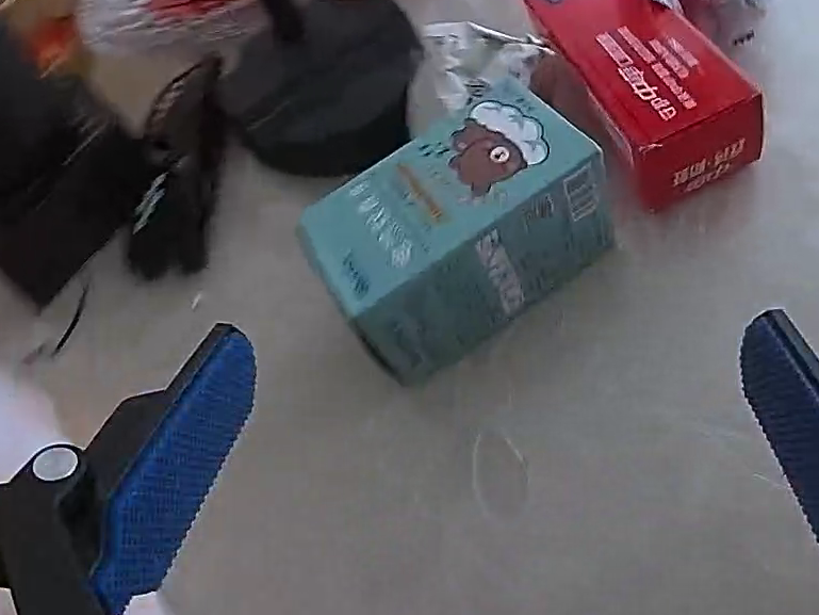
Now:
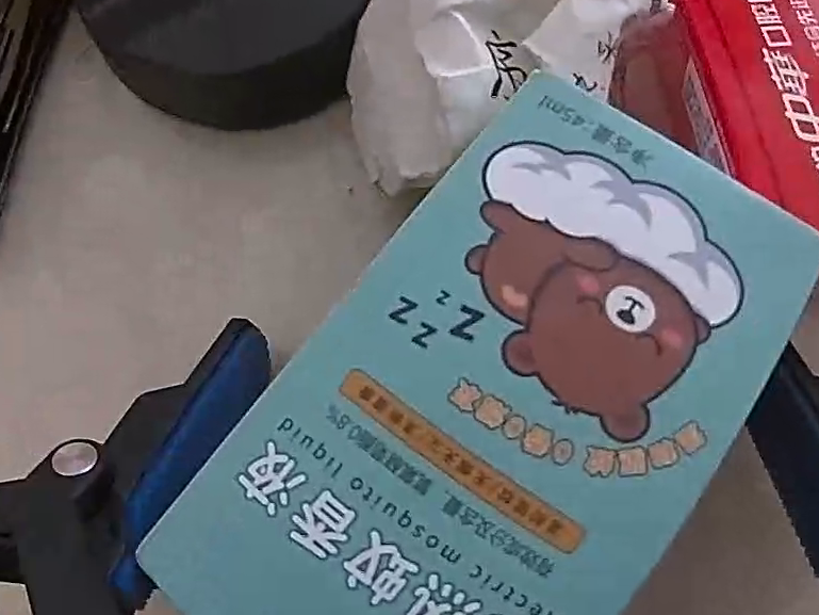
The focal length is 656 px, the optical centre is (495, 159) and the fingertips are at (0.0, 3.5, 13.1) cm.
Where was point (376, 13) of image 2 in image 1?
[409, 85]
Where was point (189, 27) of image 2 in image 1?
[312, 122]
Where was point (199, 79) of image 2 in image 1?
[325, 145]
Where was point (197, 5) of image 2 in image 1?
[314, 111]
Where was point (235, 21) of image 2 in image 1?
[338, 113]
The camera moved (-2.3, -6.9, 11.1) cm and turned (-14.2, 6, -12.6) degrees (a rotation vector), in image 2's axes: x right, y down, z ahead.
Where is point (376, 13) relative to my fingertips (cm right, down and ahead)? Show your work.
Match in image 1: (409, 85)
Lens distortion: small
Without the rotation = (409, 85) rotated by (14.2, -6, 12.6) degrees = (369, -117)
Shift in y = -117 − 13 = -130 px
Pixels from centre = -117 − 159 = -276 px
Depth = (focal length × move down − pixels from centre × move ahead) / shift = (656 × (-6.9) − (-276) × 11.1) / (-130) = (-4526.4 − (-3063.6)) / (-130) = -1462.8 / (-130) = 11.3 cm
Right of the camera = (x − centre x) × depth / focal length = (376 − 495) × 11.3 / 656 = -2.0 cm
Down from the camera = (y − centre y) × depth / focal length = (13 − 159) × 11.3 / 656 = -2.5 cm
From the fingertips = (right, down, depth) − fingertips = (-2.0, -2.5, 11.3) − (0.0, 3.5, 13.1) = (-2.0, -6.0, -1.8) cm
Is that point where the fingertips would close? no
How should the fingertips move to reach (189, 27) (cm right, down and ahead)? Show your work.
Match in image 1: (312, 122)
Lens distortion: large, but it mostly cancels out here
Without the rotation = (312, 122) rotated by (14.2, -6, 12.6) degrees = (256, -102)
Shift in y = -102 − 27 = -129 px
Pixels from centre = -102 − 159 = -261 px
Depth = (focal length × move down − pixels from centre × move ahead) / shift = (656 × (-6.9) − (-261) × 11.1) / (-129) = (-4526.4 − (-2897.1)) / (-129) = -1629.3 / (-129) = 12.6 cm
Right of the camera ≈ -6.5 cm
Down from the camera ≈ -2.8 cm
From the fingertips = (right, down, depth) − fingertips = (-6.5, -2.8, 12.6) − (0.0, 3.5, 13.1) = (-6.5, -6.3, -0.5) cm
Is that point where the fingertips would close? no
